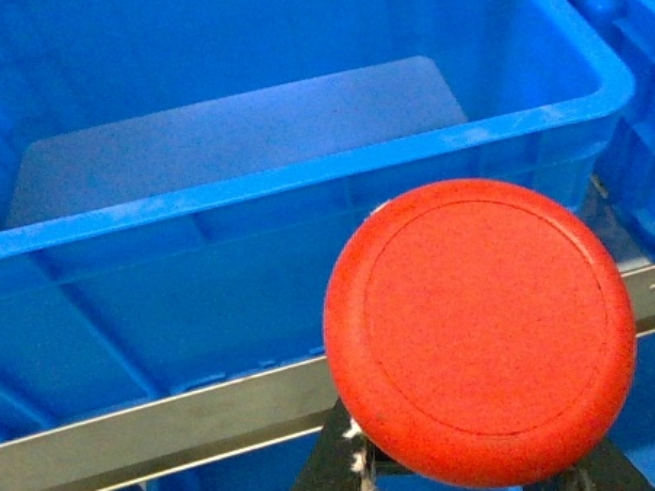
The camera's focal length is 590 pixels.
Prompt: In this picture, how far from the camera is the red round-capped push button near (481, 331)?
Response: The red round-capped push button near (481, 331) is at a depth of 2.5 inches.

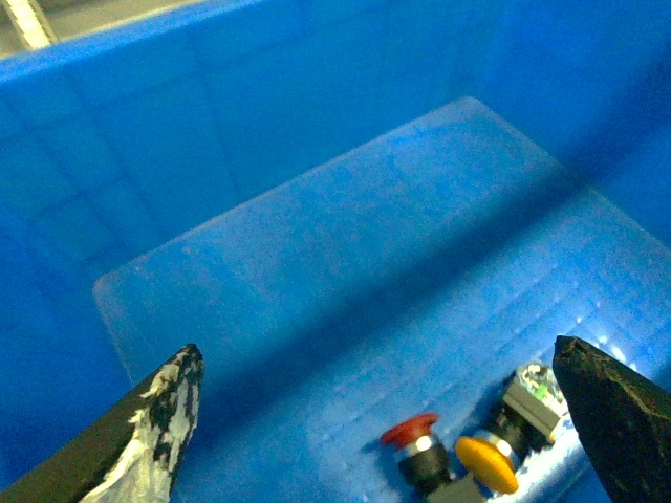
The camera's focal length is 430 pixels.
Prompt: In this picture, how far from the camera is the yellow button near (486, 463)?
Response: The yellow button near (486, 463) is at a depth of 9.0 inches.

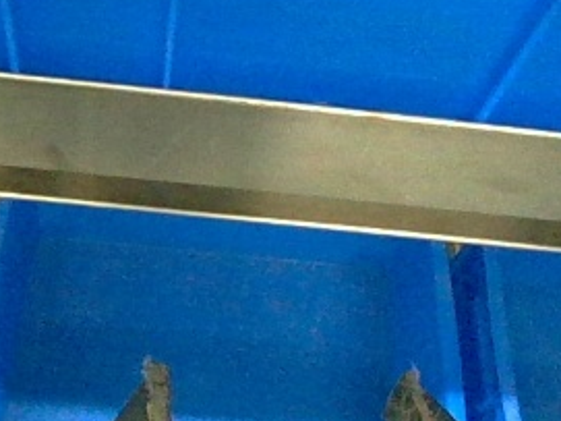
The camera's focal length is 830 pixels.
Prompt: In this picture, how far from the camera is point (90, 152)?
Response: Point (90, 152) is at a depth of 14.7 inches.

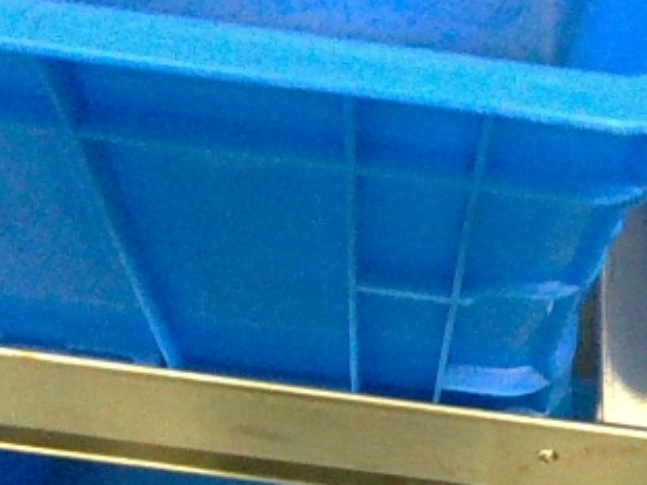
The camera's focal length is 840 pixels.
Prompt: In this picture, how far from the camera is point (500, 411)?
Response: Point (500, 411) is at a depth of 11.1 inches.

